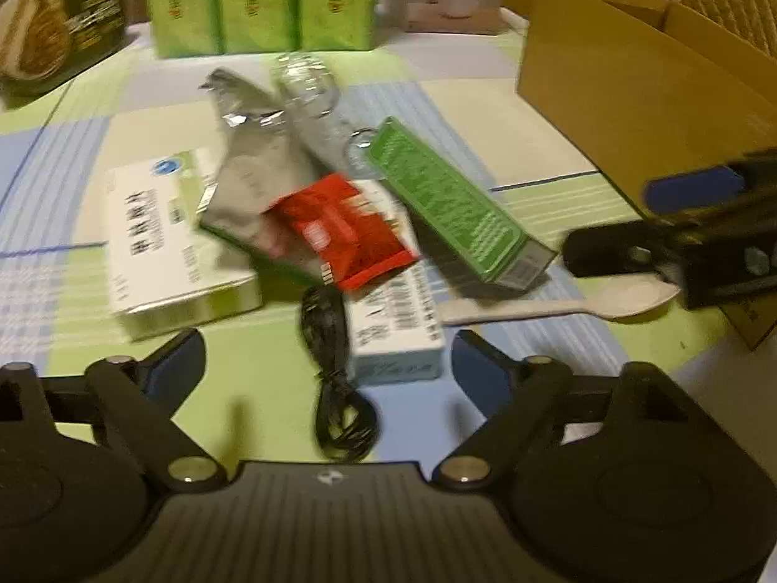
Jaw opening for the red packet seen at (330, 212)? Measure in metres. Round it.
0.04 m.
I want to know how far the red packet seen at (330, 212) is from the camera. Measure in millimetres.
215 mm.
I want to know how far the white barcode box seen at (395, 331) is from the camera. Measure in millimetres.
191 mm.
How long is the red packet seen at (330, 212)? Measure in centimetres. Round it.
6 cm.
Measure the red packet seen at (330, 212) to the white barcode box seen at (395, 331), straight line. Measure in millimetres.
62 mm.
